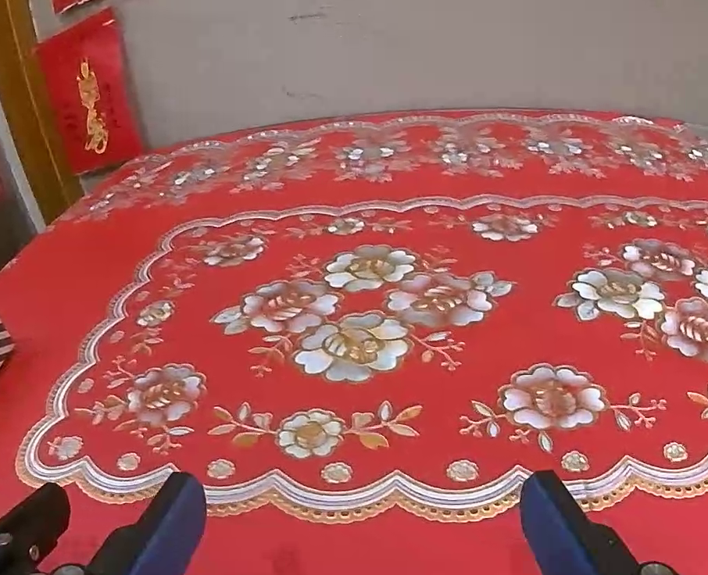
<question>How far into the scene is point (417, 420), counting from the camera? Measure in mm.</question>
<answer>I'd estimate 205 mm.</answer>
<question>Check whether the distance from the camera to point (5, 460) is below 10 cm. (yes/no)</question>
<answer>no</answer>
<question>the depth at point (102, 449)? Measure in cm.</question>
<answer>I'd estimate 20.9 cm.</answer>
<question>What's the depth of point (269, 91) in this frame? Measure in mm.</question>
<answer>Approximately 653 mm.</answer>
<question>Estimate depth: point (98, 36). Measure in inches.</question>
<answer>Approximately 23.8 in.</answer>
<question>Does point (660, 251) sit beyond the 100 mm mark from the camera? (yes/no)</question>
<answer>yes</answer>
